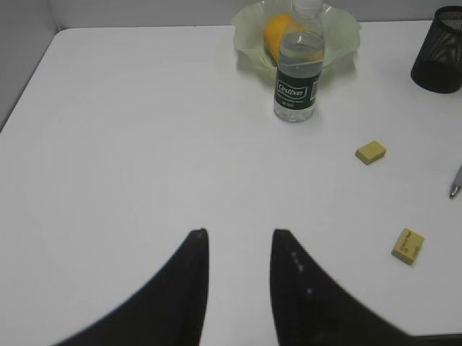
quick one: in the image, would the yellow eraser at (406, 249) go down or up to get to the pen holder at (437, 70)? Up.
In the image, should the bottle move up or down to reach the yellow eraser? Down.
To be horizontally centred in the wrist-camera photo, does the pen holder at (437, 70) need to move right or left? Left.
